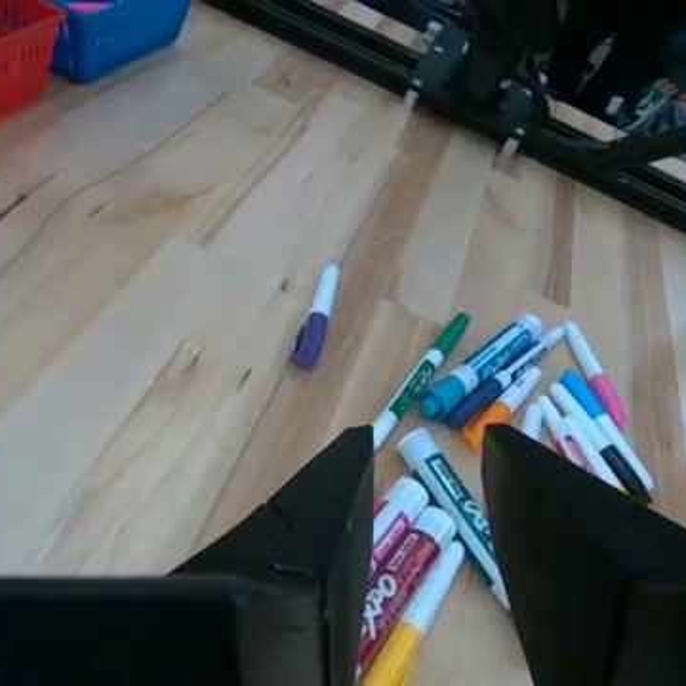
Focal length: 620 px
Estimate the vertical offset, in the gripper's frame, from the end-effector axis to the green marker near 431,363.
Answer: down 7.6 cm
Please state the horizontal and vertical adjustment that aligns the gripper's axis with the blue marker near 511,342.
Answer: right 7.3 cm and down 7.3 cm
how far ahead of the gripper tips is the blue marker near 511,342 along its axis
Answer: 26.9 cm
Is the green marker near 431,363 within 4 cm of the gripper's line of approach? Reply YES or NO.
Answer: NO
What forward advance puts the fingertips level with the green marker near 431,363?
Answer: 24.0 cm
